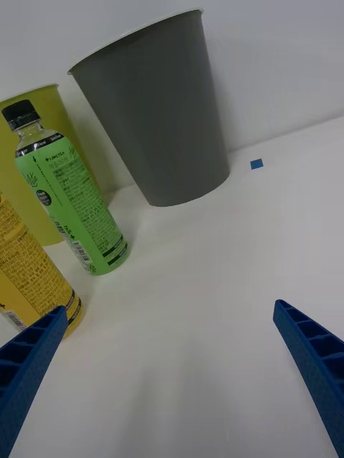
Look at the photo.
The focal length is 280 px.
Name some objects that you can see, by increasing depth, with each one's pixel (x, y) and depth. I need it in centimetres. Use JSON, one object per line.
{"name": "yellow bottle", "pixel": [31, 285], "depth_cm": 24.7}
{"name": "green bottle", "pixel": [49, 163], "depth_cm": 28.3}
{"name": "dark gray bin", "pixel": [150, 89], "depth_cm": 35.2}
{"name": "yellow bin", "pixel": [46, 100], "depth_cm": 42.7}
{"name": "small blue square", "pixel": [258, 163], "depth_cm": 46.7}

